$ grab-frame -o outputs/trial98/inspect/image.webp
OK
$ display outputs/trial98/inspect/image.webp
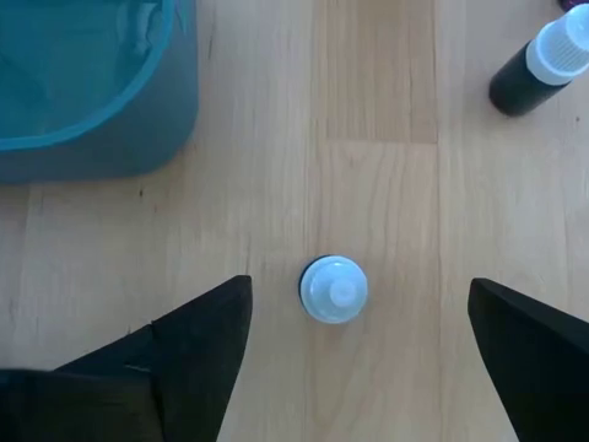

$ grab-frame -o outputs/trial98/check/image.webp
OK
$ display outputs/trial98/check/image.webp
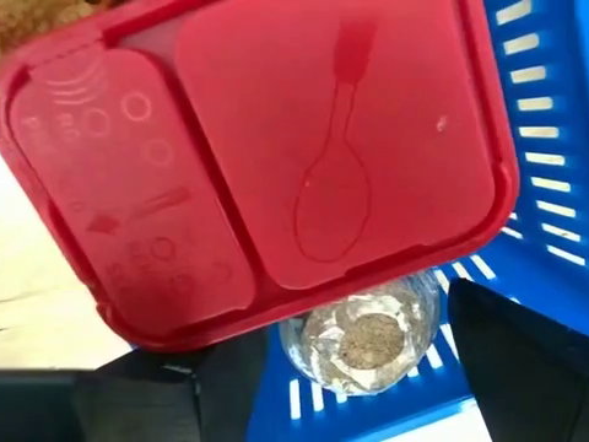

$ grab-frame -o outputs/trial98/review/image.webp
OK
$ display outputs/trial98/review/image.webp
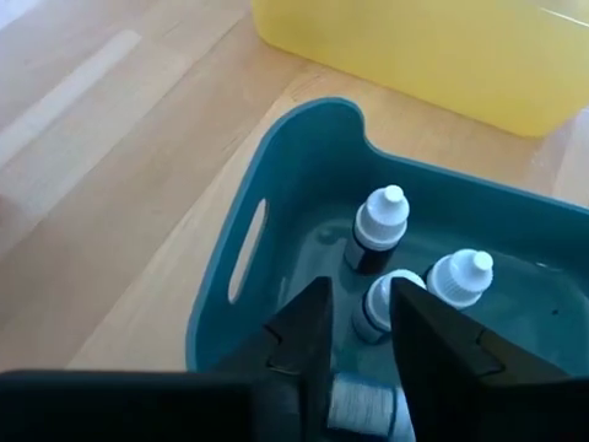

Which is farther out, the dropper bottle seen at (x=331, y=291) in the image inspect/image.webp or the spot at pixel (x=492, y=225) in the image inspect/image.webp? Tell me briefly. The spot at pixel (x=492, y=225) in the image inspect/image.webp is further away.
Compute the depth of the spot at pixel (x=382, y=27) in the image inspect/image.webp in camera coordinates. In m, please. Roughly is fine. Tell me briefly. Roughly 0.15 m.
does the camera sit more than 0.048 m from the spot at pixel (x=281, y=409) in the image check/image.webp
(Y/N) Y
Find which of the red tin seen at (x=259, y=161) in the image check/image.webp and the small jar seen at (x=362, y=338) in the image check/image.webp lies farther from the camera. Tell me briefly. The small jar is more distant.
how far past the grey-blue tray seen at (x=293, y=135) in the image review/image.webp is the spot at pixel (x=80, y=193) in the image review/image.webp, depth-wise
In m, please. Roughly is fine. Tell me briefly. The spot at pixel (x=80, y=193) in the image review/image.webp is 0.05 m farther back.
